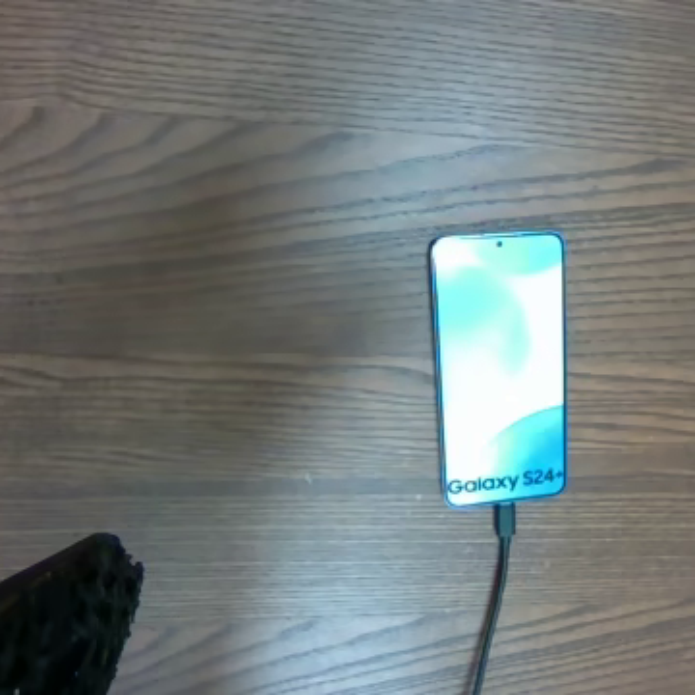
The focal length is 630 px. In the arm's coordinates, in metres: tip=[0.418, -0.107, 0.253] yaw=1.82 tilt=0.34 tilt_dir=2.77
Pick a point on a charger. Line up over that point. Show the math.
Charger: at (497, 580)
Spot straight below the gripper: (343, 325)
Offset right in the picture ~ 0.092 m
Offset up in the picture ~ -0.165 m
Picture right, in the arm's axes = (cos(yaw), sin(yaw)) = (cos(1.82), sin(1.82)) = (-0.247, 0.969)
Picture up, in the arm's axes = (-sin(yaw), cos(yaw)) = (-0.969, -0.247)
Move = offset right * picture right + offset up * picture up = 0.092 * (-0.247, 0.969) + (-0.165) * (-0.969, -0.247) = (0.137, 0.130) m
Target = tip + move = (0.418, -0.107) + (0.137, 0.130) = (0.555, 0.023) m
Distance to move = sqrt(0.137**2 + 0.130**2) = 0.189 m
Already lined up (within 0.02 m)? 0.189 >= 0.02, so no
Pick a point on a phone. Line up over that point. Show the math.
Phone: at (499, 367)
Spot straight below the gripper: (343, 325)
Offset right in the picture ~ 0.086 m
Offset up in the picture ~ -0.025 m
Picture right, in the arm's axes = (cos(yaw), sin(yaw)) = (cos(1.82), sin(1.82)) = (-0.247, 0.969)
Picture up, in the arm's axes = (-sin(yaw), cos(yaw)) = (-0.969, -0.247)
Move = offset right * picture right + offset up * picture up = 0.086 * (-0.247, 0.969) + (-0.025) * (-0.969, -0.247) = (0.003, 0.090) m
Target = tip + move = (0.418, -0.107) + (0.003, 0.090) = (0.421, -0.017) m
Distance to move = sqrt(0.003**2 + 0.090**2) = 0.090 m
Already lined up (within 0.02 m)? 0.090 >= 0.02, so no
